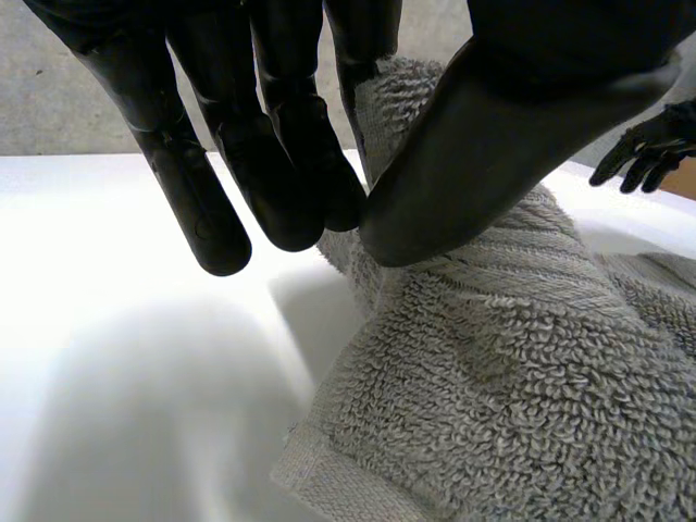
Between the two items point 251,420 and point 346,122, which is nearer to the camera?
point 251,420

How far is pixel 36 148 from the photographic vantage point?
1.777 ft

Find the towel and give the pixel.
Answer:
(511, 371)

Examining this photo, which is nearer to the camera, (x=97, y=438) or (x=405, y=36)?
(x=97, y=438)

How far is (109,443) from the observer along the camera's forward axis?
0.237 m

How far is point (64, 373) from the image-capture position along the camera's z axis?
277mm

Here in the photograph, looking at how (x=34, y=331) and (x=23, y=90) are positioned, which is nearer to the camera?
(x=34, y=331)

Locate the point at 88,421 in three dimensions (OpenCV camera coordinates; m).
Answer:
(-0.152, 0.091, 0.247)

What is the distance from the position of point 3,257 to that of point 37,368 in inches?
6.12

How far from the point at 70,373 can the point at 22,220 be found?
233mm

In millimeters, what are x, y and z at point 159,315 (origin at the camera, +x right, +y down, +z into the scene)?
(-148, 40, 332)

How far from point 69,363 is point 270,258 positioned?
187 millimetres

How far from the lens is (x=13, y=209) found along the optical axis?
1.425 feet

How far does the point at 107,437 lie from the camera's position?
0.785 ft

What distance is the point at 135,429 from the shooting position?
24.6 centimetres

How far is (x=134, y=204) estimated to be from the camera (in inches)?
18.73

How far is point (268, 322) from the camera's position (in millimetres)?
335

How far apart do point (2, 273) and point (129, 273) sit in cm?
9.8
